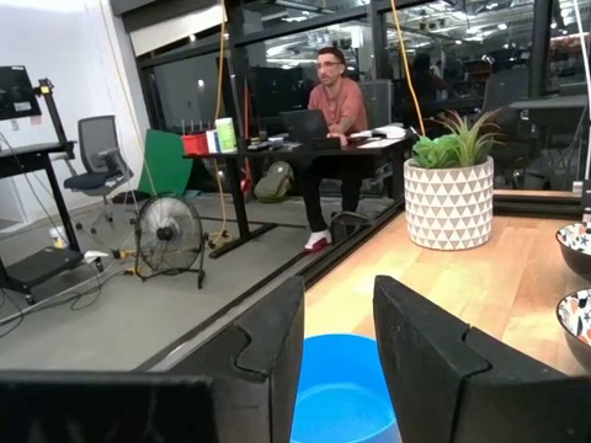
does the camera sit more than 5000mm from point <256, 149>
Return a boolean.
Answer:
false
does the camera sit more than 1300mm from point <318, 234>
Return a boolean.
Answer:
true
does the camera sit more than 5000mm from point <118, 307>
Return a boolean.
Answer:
false
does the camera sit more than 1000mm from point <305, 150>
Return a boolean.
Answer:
true
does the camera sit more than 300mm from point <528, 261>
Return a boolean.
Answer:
true
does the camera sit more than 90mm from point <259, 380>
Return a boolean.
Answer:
false
